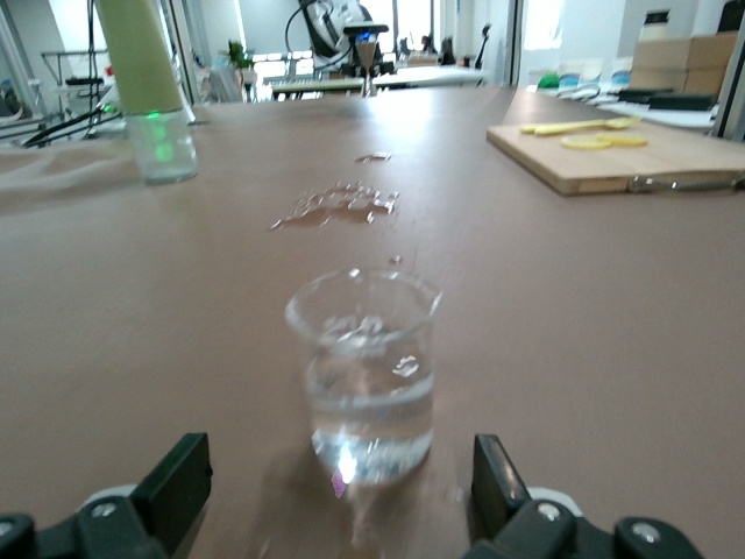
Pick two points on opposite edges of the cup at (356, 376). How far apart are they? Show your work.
Actual span ≈ 5.7 cm
Opposite edges: (304, 375), (433, 379)
Span in the image = √((433 − 304)² + (379 − 375)²) = 129 px
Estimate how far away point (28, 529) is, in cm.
9.9
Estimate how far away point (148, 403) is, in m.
0.20
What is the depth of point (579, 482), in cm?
14.7
